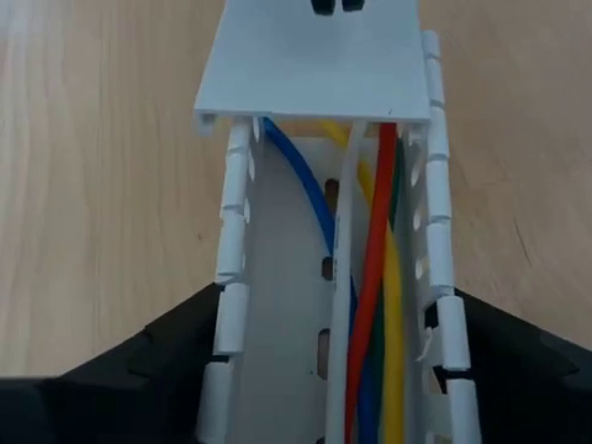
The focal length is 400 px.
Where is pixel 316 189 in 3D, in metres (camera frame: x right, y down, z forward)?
(0.007, -0.010, 0.129)

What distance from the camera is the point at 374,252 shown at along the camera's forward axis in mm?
108

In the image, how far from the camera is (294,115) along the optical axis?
0.307 feet

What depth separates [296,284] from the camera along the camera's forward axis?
121 millimetres

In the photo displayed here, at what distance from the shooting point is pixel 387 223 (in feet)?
0.37

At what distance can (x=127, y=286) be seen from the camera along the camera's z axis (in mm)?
131

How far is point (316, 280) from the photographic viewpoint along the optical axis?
12.1 cm

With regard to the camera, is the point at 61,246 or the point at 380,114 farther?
the point at 61,246

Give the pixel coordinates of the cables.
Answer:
[369,307]

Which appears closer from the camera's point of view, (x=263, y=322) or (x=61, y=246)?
(x=263, y=322)

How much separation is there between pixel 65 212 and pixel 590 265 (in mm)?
179

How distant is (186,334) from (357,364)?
4.9 cm

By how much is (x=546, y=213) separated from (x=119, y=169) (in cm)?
15.3

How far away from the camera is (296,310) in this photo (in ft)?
0.39

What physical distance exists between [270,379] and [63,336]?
69 mm

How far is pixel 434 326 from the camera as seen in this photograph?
0.286 ft

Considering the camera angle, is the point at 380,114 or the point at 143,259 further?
the point at 143,259

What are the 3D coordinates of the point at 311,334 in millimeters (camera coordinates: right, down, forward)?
(4, 32, 114)
